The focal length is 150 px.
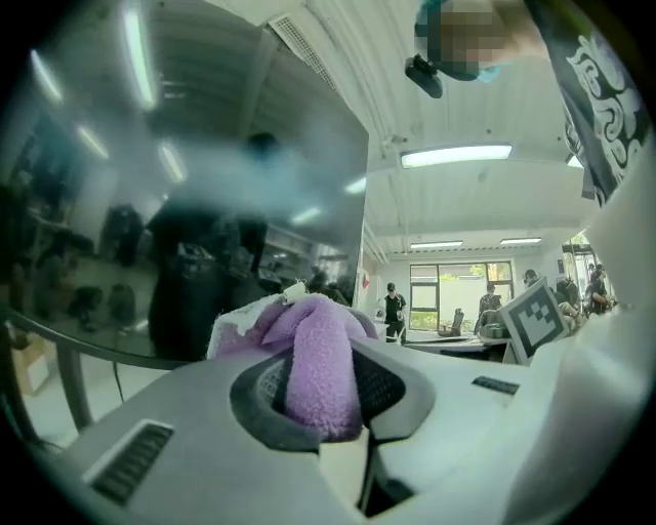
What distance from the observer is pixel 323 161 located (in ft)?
0.978

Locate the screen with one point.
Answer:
[185, 204]

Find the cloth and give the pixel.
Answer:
(320, 353)
